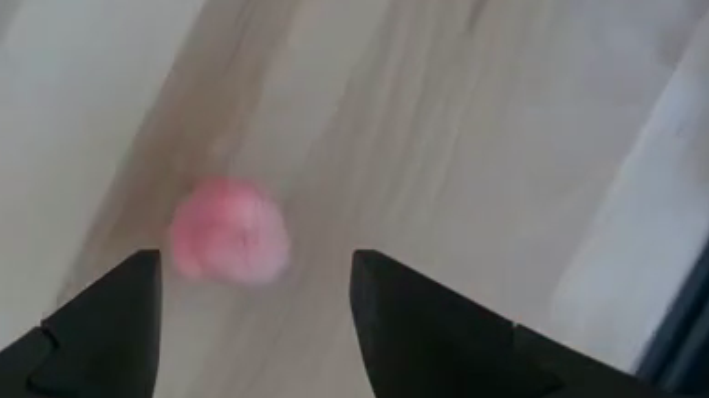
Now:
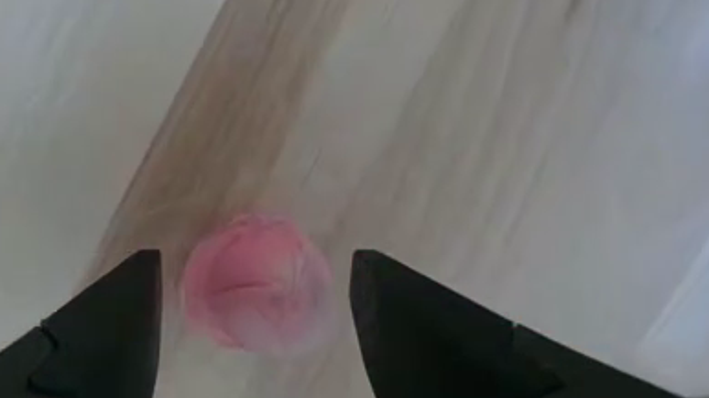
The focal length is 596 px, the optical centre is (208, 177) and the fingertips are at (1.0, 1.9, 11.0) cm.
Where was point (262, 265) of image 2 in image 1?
[232, 216]
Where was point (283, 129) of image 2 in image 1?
[246, 113]
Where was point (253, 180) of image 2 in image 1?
[223, 152]
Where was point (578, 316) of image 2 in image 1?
[496, 275]
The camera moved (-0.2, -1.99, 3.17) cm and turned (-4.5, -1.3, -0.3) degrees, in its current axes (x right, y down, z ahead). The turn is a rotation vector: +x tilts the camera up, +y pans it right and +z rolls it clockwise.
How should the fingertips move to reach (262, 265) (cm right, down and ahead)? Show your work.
Same point in image 1: (232, 216)
Lens distortion: small
With the camera's turn undone = (232, 216) rotated by (4.5, 1.3, 0.3) degrees = (245, 169)
Disparity in y = 169 - 265 = -96 px
Pixels from centre = 169 - 177 = -8 px
Depth = (focal length * move down - pixels from centre * move ahead) / disparity = (596 * (-1.99) - (-8) * 3.17) / (-96) = (-1186.04 - (-25.36)) / (-96) = -1160.68 / (-96) = 12.1 cm
Right of the camera = (x - centre x) * depth / focal length = (262 - 208) * 12.1 / 596 = 1.1 cm
Down from the camera = (y - centre y) * depth / focal length = (265 - 177) * 12.1 / 596 = 1.8 cm
From the fingertips = (right, down, depth) - fingertips = (1.1, 1.8, 12.1) - (1.0, 1.9, 11.0) = (0.1, -0.1, 1.1) cm
If I closed now, would that point be between the fingertips? maybe
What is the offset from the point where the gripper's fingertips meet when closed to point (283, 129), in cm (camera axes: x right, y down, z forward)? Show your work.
Same point in image 1: (246, 113)
Lens distortion: small
With the camera's turn undone = (246, 113) rotated by (4.5, 1.3, 0.3) degrees = (261, 65)
Disparity in y = 65 - 129 = -64 px
Pixels from centre = 65 - 177 = -112 px
Depth = (focal length * move down - pixels from centre * move ahead) / disparity = (596 * (-1.99) - (-112) * 3.17) / (-64) = (-1186.04 - (-355.04)) / (-64) = -831 / (-64) = 13.0 cm
Right of the camera = (x - centre x) * depth / focal length = (283 - 208) * 13.0 / 596 = 1.6 cm
Down from the camera = (y - centre y) * depth / focal length = (129 - 177) * 13.0 / 596 = -1.0 cm
From the fingertips = (right, down, depth) - fingertips = (1.6, -1.0, 13.0) - (1.0, 1.9, 11.0) = (0.6, -2.9, 2.0) cm
If I closed now, would that point be between the fingertips? no
